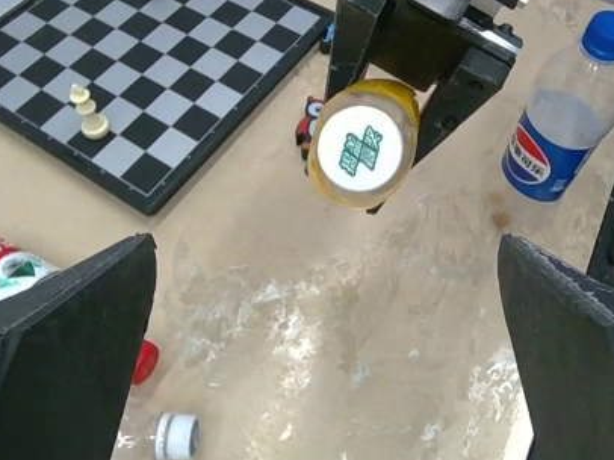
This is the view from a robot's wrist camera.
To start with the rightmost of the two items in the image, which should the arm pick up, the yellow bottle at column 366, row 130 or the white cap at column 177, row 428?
the yellow bottle

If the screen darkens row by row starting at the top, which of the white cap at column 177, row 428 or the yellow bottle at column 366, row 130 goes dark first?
the yellow bottle

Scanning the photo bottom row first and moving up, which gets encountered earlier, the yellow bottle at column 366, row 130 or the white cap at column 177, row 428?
the white cap

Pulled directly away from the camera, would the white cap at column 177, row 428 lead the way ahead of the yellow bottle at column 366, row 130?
yes

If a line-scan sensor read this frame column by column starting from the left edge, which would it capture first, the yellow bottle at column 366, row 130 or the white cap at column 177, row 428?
the white cap

